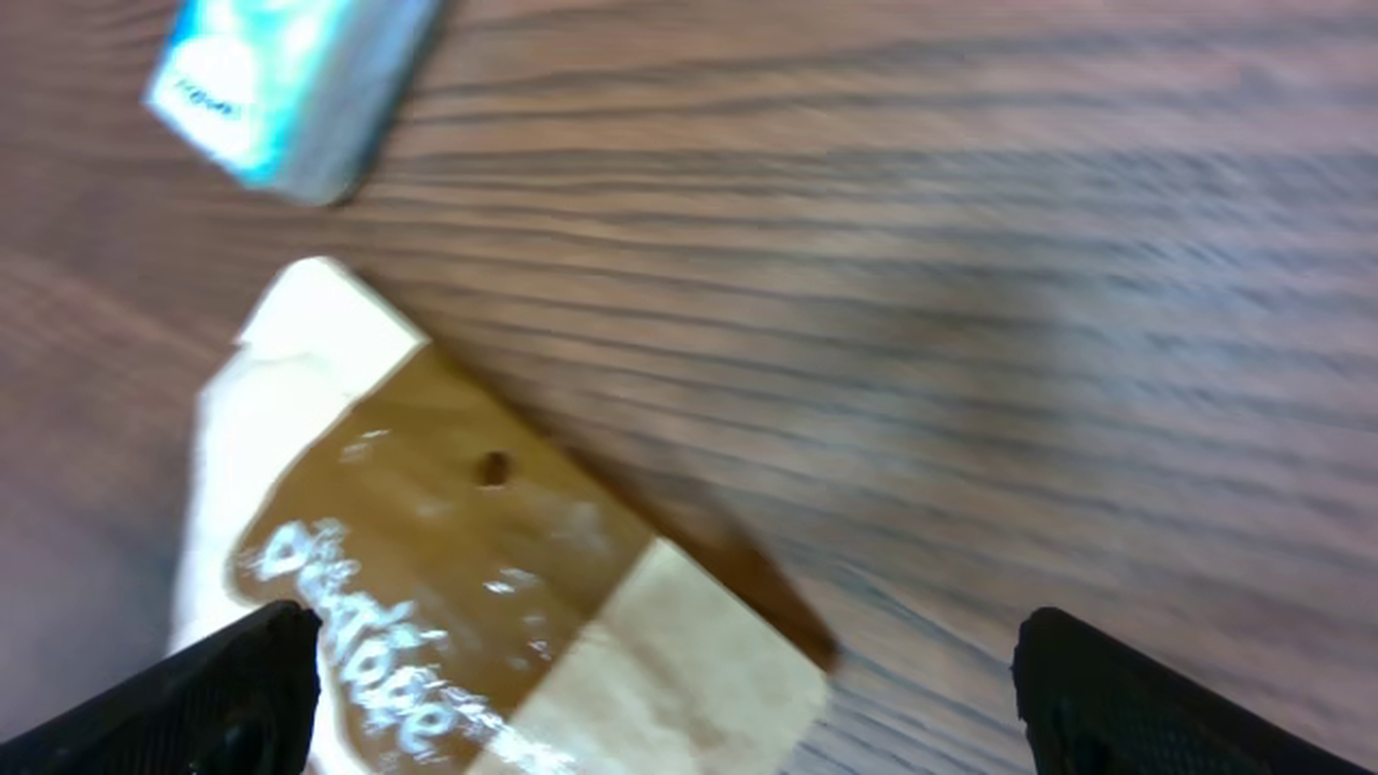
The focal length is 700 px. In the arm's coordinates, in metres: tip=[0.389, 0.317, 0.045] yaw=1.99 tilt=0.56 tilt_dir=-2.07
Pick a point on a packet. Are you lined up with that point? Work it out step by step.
Packet: at (539, 646)
Spot straight below the gripper: (769, 559)
Error right in the picture ≈ -0.046 m
Error up in the picture ≈ -0.020 m
Picture right, in the arm's axes = (cos(yaw), sin(yaw)) = (cos(1.99), sin(1.99)) = (-0.407, 0.913)
Picture up, in the arm's axes = (-sin(yaw), cos(yaw)) = (-0.913, -0.407)
Move = error right · picture right + error up · picture up = -0.046 · (-0.407, 0.913) + (-0.020) · (-0.913, -0.407) = (0.037, -0.034) m
Goal = tip + move = (0.389, 0.317) + (0.037, -0.034) = (0.426, 0.283) m
Distance to move = √(0.037² + (-0.034)²) = 0.050 m
Lined up (within 0.02 m)? 0.050 ≥ 0.02, so no
